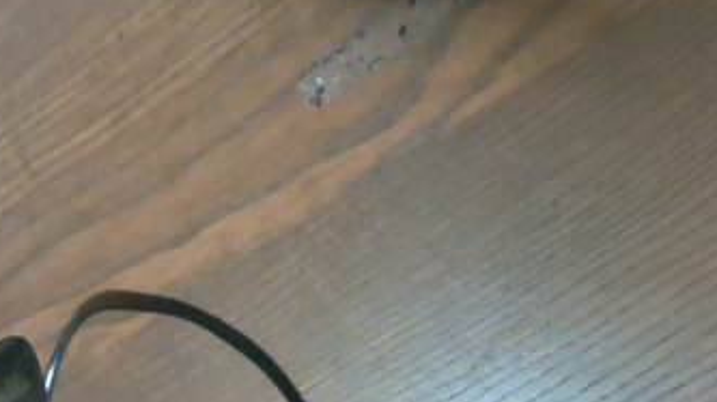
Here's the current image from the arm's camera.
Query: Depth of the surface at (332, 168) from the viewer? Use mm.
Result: Roughly 285 millimetres.
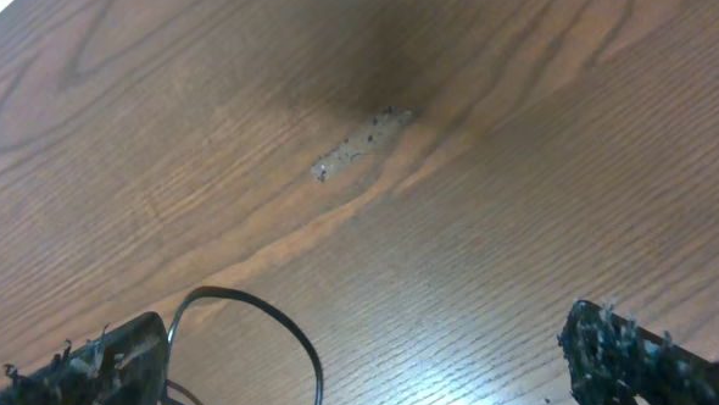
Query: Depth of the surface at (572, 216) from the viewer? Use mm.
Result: Roughly 251 millimetres.
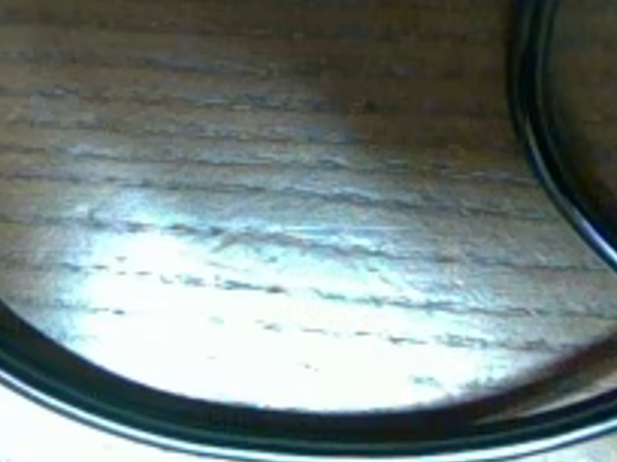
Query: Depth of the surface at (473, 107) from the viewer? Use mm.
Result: Roughly 109 millimetres.
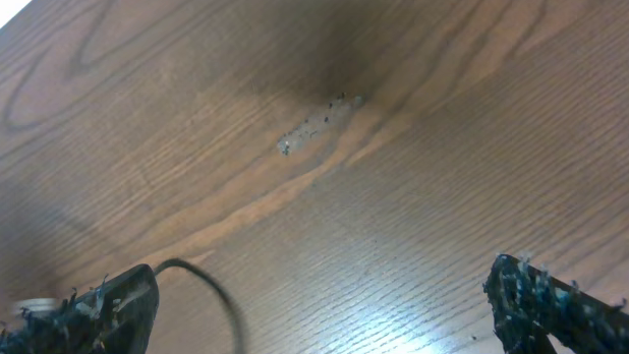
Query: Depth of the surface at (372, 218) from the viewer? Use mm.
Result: Roughly 269 millimetres.
